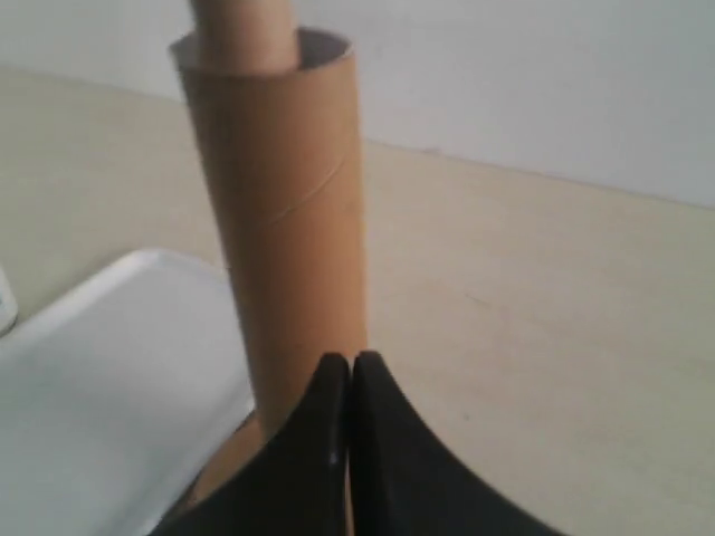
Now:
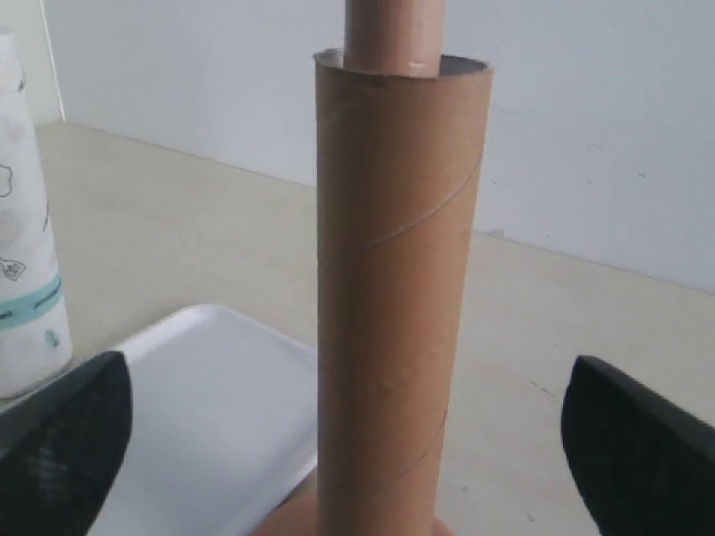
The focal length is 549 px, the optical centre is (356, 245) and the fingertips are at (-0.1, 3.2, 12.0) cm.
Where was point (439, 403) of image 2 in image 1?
[351, 349]
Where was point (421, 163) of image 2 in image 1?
[293, 154]
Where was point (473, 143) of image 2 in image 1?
[343, 128]
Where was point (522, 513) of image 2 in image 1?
[459, 413]
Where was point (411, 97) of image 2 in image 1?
[269, 96]
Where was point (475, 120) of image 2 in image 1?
[344, 105]
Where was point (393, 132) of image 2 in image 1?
[259, 127]
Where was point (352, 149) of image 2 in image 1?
[222, 143]
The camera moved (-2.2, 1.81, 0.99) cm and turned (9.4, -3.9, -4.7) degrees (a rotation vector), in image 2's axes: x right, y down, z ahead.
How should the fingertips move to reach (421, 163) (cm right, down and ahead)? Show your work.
Same point in image 1: (293, 154)
Lens distortion: small
Corrected for the turn = (293, 154) rotated by (-9.4, 3.9, 4.7) degrees = (335, 242)
Shift in x = 335 - 421 = -86 px
Pixels from centre = 335 - 356 = -21 px
Depth = (focal length × move right - pixels from centre × move ahead) / shift = (549 × (-2.2) - (-21) × 0.99) / (-86) = (-1207.8 - (-20.79)) / (-86) = -1187.01 / (-86) = 13.8 cm
Right of the camera = (x - centre x) × depth / focal length = (421 - 356) × 13.8 / 549 = 1.6 cm
Down from the camera = (y - centre y) × depth / focal length = (163 - 245) × 13.8 / 549 = -2.1 cm
Offset = (right, down, depth) - fingertips = (1.6, -2.1, 13.8) - (-0.1, 3.2, 12.0) = (1.7, -5.3, 1.8) cm
Between the fingers? no
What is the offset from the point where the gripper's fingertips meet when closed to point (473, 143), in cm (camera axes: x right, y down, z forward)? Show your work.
Same point in image 1: (343, 128)
Lens distortion: small
Corrected for the turn = (343, 128) rotated by (-9.4, 3.9, 4.7) degrees = (386, 220)
Shift in x = 386 - 473 = -87 px
Pixels from centre = 386 - 356 = 30 px
Depth = (focal length × move right - pixels from centre × move ahead) / shift = (549 × (-2.2) - 30 × 0.99) / (-87) = (-1207.8 - 29.7) / (-87) = -1237.5 / (-87) = 14.2 cm
Right of the camera = (x - centre x) × depth / focal length = (473 - 356) × 14.2 / 549 = 3.0 cm
Down from the camera = (y - centre y) × depth / focal length = (143 - 245) × 14.2 / 549 = -2.6 cm
Offset = (right, down, depth) - fingertips = (3.0, -2.6, 14.2) - (-0.1, 3.2, 12.0) = (3.1, -5.8, 2.2) cm
Between the fingers? no
